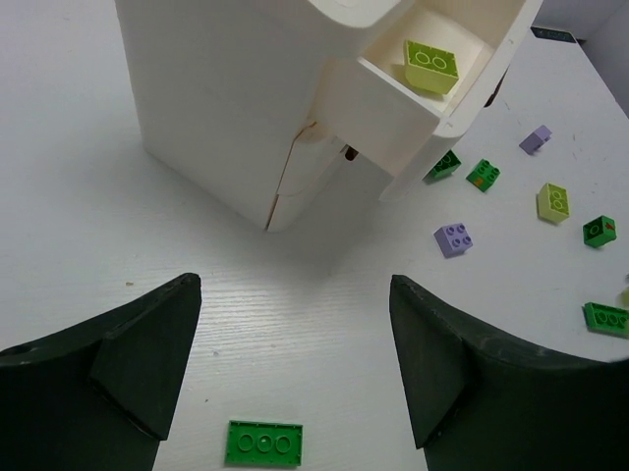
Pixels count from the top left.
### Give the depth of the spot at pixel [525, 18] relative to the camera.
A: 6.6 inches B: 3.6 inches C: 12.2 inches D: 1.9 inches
C

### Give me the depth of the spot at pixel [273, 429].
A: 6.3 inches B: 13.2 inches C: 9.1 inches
B

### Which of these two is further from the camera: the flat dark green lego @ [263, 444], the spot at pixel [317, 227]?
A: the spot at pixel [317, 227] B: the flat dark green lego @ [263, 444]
A

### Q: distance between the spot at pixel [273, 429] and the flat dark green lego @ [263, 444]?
0.6 inches.

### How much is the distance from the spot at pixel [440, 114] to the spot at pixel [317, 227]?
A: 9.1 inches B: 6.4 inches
A

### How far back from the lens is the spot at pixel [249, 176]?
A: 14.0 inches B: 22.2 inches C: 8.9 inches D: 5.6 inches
A

